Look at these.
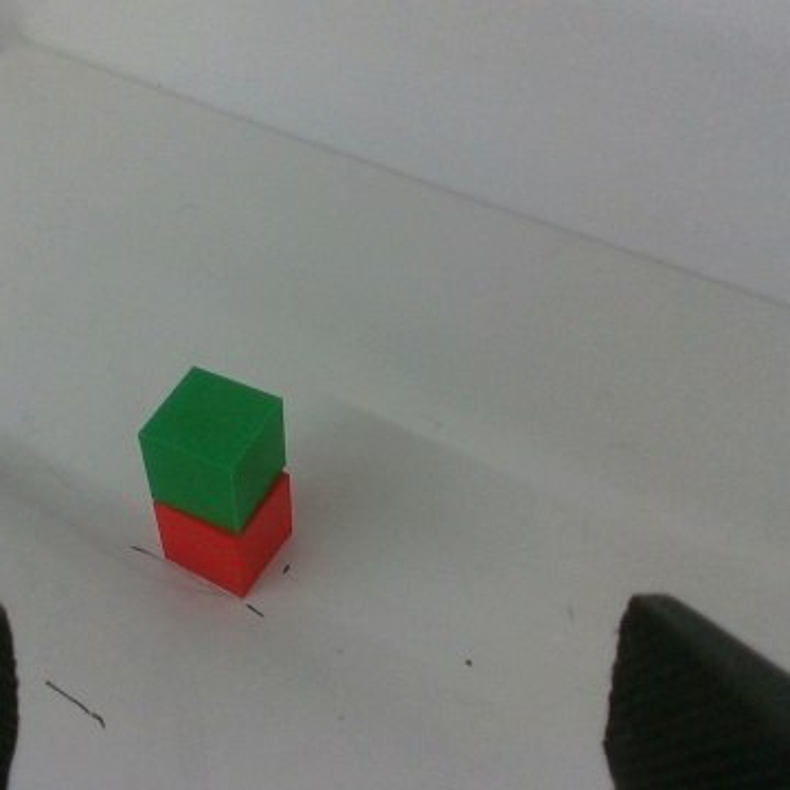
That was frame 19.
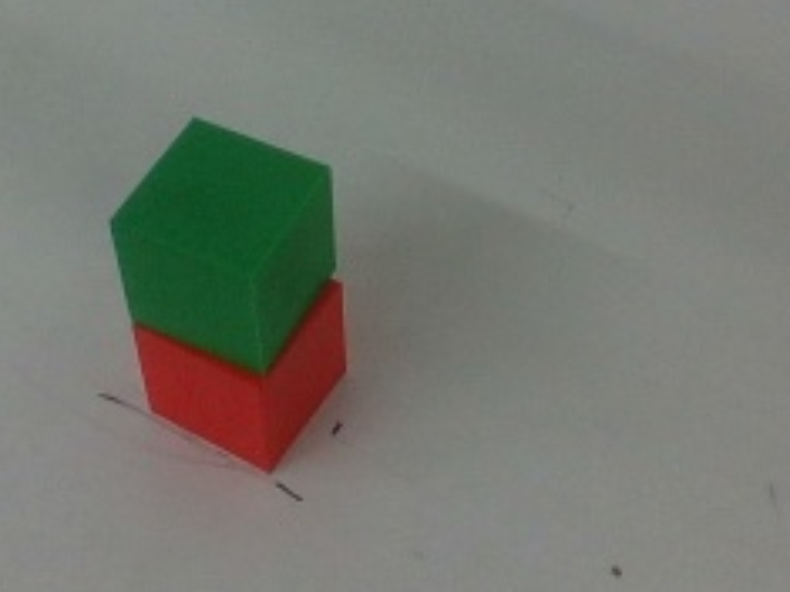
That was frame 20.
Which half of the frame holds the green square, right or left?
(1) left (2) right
(1)
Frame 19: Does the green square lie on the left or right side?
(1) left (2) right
(1)
